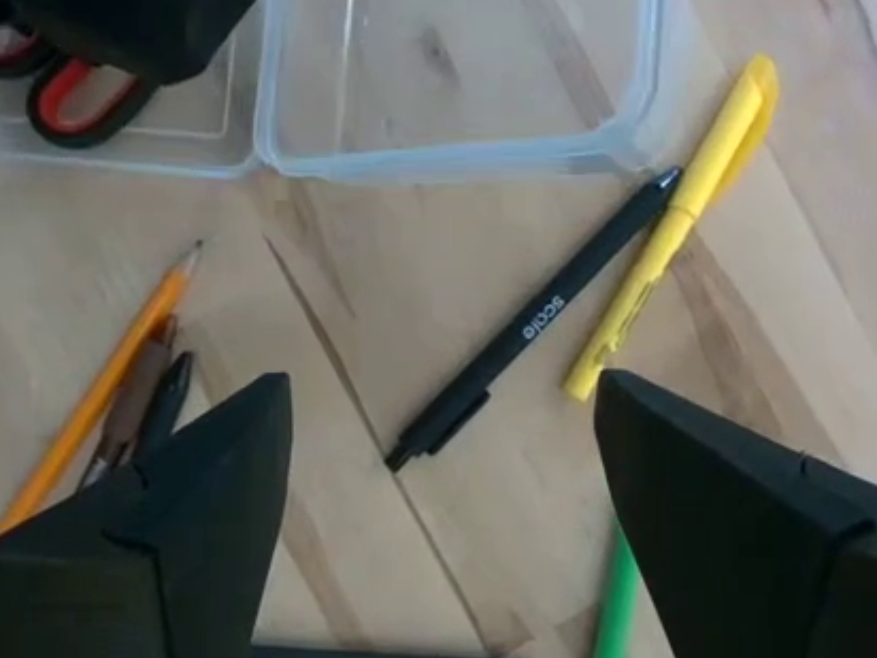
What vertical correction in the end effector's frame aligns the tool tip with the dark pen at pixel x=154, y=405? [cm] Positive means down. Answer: 6.3
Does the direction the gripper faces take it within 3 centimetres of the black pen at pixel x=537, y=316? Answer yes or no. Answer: no
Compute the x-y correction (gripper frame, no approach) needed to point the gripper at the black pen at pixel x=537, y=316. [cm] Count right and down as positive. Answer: (3.9, 3.6)
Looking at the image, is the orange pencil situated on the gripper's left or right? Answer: left
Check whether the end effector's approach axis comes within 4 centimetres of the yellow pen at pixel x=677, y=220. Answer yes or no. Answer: no
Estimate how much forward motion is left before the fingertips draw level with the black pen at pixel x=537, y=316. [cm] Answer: 12.7
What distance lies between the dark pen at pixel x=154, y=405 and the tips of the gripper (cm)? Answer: 15.8
